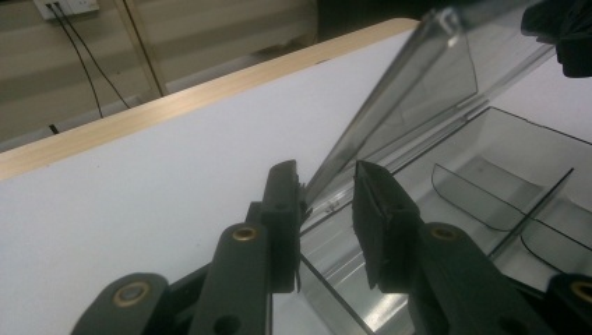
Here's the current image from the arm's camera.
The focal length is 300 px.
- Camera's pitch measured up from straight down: 48 degrees
